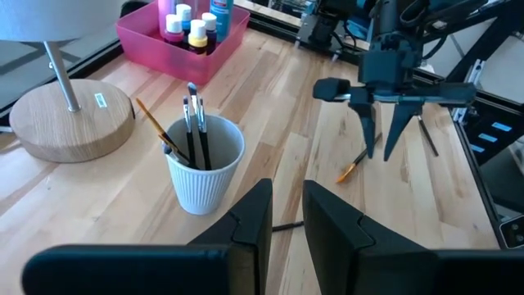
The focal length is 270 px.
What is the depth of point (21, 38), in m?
0.216
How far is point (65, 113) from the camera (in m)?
0.351
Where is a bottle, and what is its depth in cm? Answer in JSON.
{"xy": [197, 38], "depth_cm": 47.1}
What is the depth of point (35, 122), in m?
0.331
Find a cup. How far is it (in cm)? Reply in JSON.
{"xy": [201, 185], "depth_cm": 26.8}
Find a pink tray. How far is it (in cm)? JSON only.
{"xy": [148, 52], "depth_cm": 48.1}
